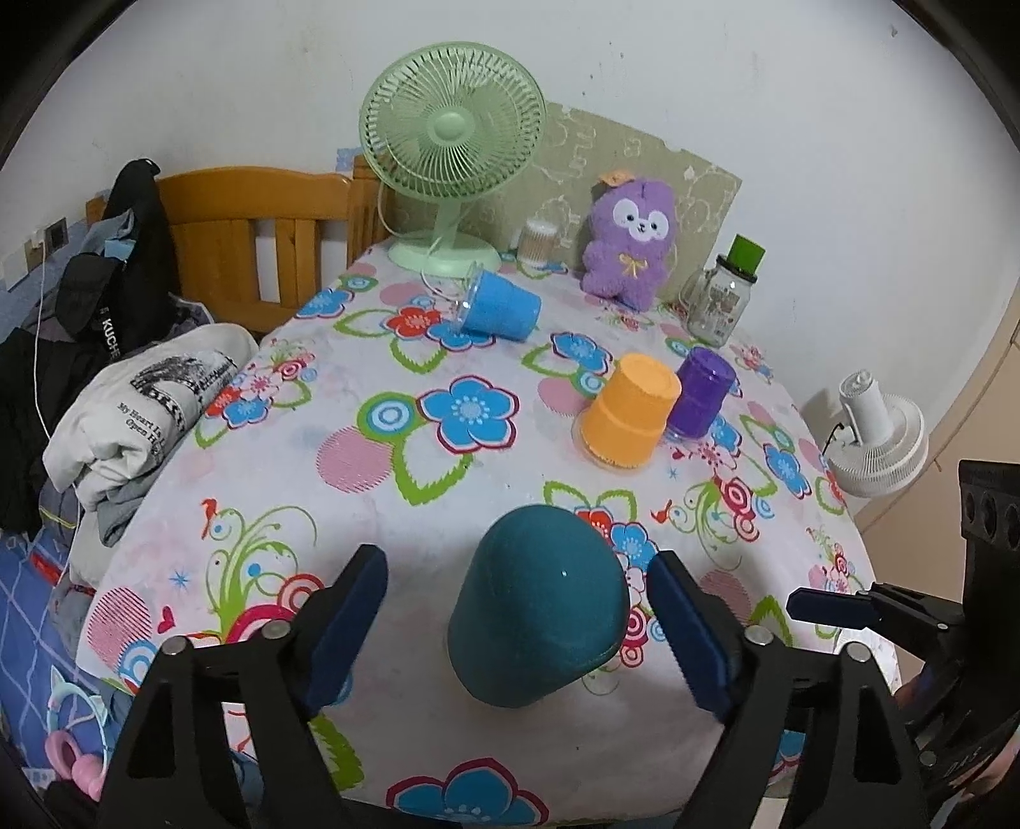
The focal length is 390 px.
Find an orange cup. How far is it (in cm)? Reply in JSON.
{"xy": [628, 415], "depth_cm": 28.1}
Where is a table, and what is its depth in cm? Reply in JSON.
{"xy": [408, 511], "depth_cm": 24.7}
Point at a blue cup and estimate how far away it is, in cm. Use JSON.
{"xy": [501, 307], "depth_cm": 37.6}
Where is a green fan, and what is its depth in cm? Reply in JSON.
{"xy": [450, 147], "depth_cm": 33.9}
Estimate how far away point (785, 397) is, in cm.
53.1
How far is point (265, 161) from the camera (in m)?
0.477
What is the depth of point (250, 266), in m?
0.621
